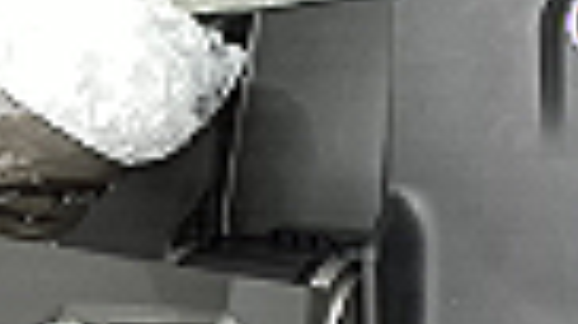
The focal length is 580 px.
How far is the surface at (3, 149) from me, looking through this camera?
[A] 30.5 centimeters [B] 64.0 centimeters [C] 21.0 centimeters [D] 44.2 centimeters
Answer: D
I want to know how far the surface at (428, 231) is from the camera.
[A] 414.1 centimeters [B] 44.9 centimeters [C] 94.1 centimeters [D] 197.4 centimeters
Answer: B
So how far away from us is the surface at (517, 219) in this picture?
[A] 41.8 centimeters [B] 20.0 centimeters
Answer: A
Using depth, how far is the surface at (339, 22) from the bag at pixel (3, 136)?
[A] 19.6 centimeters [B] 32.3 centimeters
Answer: B
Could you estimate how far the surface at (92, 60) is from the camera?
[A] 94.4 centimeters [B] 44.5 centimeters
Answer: B
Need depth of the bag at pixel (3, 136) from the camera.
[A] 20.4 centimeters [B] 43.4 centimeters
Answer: B
